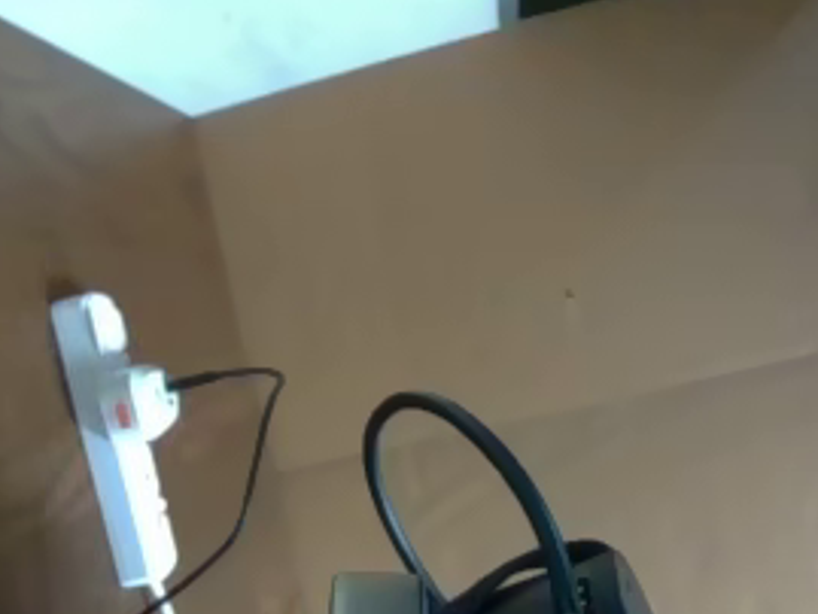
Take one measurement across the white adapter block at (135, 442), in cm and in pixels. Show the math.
Physical size: about 20.7 cm
Endpoints: (97, 297), (169, 570)
Size in the image = sqrt((169 - 97)^2 + (570 - 297)^2) = 282 px
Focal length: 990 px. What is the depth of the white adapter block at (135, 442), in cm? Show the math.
Depth = focal length * physical size / size in the image = 990 * 20.7 / 282 = 72.7 cm
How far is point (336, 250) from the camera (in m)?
1.110
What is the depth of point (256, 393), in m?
1.130
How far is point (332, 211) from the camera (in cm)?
110.9
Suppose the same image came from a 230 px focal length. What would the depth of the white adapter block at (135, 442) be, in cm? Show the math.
Depth = focal length * physical size / size in the image = 230 * 20.7 / 282 = 16.9 cm
